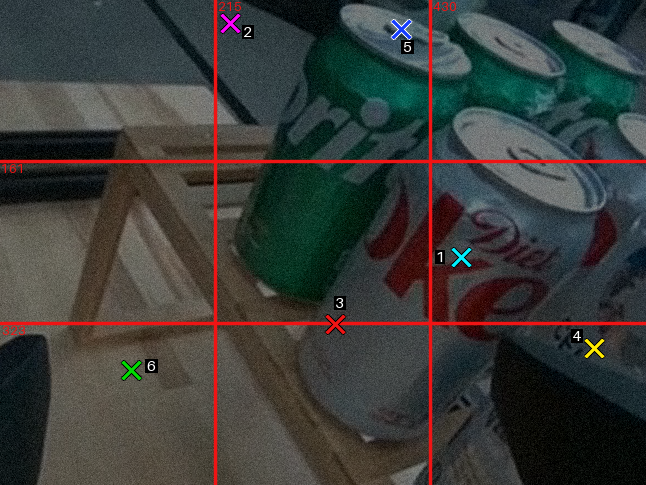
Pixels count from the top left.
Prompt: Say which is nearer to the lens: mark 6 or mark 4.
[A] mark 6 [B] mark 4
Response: B

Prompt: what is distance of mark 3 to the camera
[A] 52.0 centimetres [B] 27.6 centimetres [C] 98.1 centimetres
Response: B

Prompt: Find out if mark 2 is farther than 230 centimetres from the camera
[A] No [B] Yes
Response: B

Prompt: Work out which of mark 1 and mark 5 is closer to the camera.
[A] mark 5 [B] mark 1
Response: B

